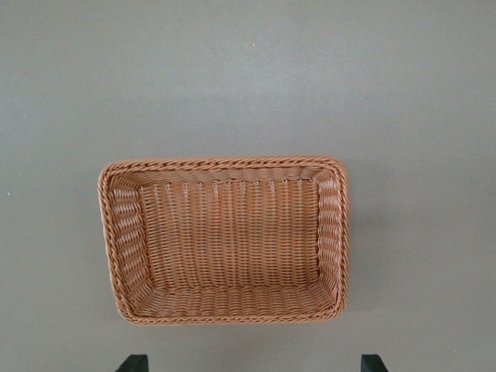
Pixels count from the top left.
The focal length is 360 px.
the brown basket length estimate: 34.0 centimetres
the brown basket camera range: 56.6 centimetres
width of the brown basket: 23.8 centimetres
